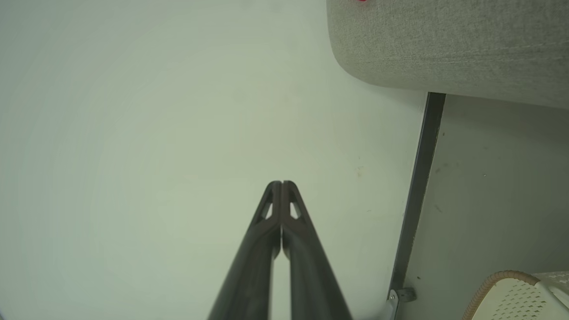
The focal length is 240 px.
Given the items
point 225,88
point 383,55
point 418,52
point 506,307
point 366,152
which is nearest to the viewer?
point 418,52

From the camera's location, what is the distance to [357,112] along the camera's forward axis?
0.580 metres

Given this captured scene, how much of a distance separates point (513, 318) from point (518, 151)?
298mm

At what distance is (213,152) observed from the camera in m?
0.574

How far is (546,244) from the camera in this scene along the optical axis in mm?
368

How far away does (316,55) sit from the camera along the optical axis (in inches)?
20.66

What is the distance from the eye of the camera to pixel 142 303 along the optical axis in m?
0.692

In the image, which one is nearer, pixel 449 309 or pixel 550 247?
pixel 550 247

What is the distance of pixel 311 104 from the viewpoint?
1.838ft

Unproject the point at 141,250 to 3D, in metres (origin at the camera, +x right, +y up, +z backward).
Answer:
(-0.387, -0.244, -0.634)

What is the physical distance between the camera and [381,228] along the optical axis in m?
0.710

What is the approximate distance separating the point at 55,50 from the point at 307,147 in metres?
0.535

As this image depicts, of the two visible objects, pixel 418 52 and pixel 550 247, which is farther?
pixel 550 247

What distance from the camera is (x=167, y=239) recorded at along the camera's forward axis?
2.080ft

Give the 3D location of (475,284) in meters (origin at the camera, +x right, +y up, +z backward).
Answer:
(0.450, -0.291, -0.512)

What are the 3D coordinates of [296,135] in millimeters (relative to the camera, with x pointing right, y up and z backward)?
(30, 59, -582)

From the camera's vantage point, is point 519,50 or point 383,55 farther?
point 383,55

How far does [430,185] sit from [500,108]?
267 millimetres

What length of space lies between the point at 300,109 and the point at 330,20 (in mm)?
189

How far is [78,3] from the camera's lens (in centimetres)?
44.3

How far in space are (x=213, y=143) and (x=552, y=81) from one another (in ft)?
1.768

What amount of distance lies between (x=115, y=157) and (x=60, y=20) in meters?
0.269

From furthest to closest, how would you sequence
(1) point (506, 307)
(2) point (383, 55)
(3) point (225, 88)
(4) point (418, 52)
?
(3) point (225, 88) → (1) point (506, 307) → (2) point (383, 55) → (4) point (418, 52)
